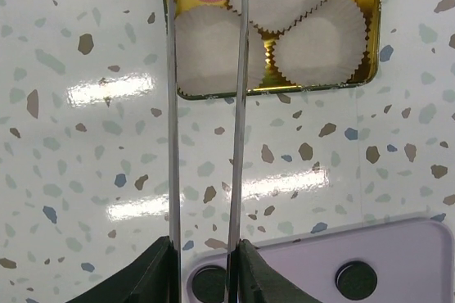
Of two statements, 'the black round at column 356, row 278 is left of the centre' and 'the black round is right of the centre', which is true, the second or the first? the second
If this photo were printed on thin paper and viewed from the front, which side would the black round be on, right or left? right
